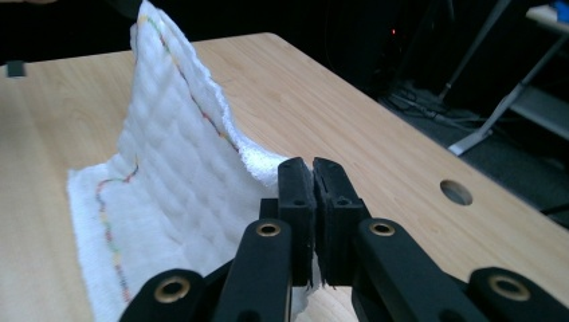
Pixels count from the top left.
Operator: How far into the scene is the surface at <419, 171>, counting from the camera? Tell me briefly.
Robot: The surface at <419, 171> is at a depth of 44.6 cm.
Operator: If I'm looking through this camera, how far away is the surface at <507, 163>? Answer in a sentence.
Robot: The distance between the camera and the surface at <507, 163> comes out to 172.3 cm.
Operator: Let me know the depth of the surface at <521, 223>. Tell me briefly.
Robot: The surface at <521, 223> sits 40.9 cm from the camera.
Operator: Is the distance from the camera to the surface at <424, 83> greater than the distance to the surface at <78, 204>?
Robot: yes
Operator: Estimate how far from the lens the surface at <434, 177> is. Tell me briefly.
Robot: The depth of the surface at <434, 177> is 44.3 cm.
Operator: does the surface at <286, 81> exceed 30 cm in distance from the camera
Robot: yes
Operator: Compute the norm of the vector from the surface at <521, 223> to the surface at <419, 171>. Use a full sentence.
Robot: A straight line from the surface at <521, 223> to the surface at <419, 171> would be 15.2 cm long.
